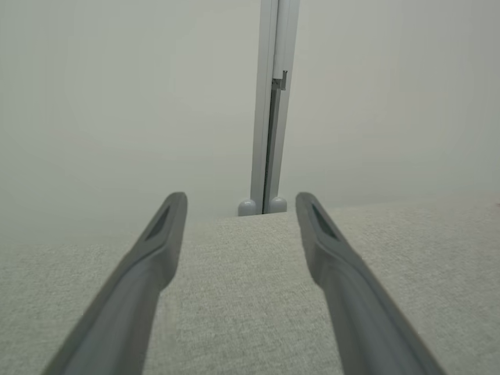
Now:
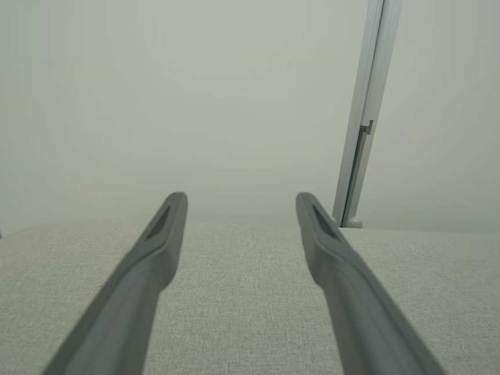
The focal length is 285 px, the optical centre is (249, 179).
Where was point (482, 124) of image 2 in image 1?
[407, 72]
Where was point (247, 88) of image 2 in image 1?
[105, 24]
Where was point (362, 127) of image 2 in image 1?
[275, 80]
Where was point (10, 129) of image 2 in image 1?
out of view
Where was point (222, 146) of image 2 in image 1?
[81, 115]
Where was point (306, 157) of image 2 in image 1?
[207, 124]
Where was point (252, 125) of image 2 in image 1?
[122, 81]
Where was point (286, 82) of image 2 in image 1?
[164, 14]
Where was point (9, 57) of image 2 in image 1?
out of view
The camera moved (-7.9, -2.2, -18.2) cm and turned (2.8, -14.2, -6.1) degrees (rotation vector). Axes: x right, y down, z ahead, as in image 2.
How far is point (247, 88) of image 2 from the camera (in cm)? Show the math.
Match in image 1: (105, 24)
Lens distortion: small
Without the rotation = (105, 24) rotated by (-2.8, 14.2, 6.1) degrees = (202, 44)
Shift in x = 202 - 247 = -45 px
Pixels from centre = 202 - 249 = -47 px
Depth = (focal length · move right - pixels from centre · move ahead) / shift = (285 · (-7.9) - (-47) · (-18.2)) / (-45) = (-2251.5 - 855.4) / (-45) = -3106.9 / (-45) = 69.0 cm
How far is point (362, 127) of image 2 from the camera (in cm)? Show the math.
Match in image 1: (275, 80)
Lens distortion: small
Without the rotation = (275, 80) rotated by (-2.8, 14.2, 6.1) degrees = (359, 97)
Shift in y = 97 - 127 = -30 px
Pixels from centre = 97 - 179 = -82 px
Depth = (focal length · move down - pixels from centre · move ahead) / shift = (285 · (-2.2) - (-82) · (-18.2)) / (-30) = (-627 - 1492.4) / (-30) = -2119.4 / (-30) = 70.6 cm
